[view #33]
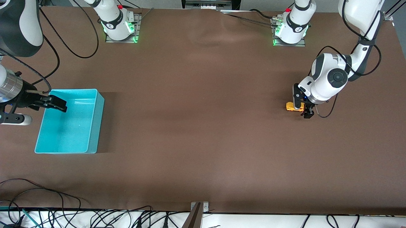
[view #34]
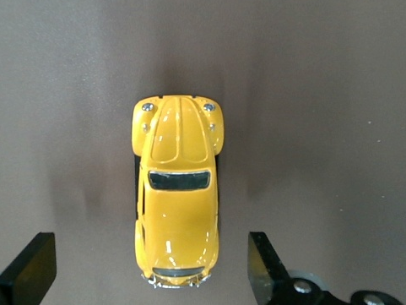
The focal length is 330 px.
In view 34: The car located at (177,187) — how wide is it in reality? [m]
0.042 m.

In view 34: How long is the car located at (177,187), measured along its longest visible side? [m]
0.101 m.

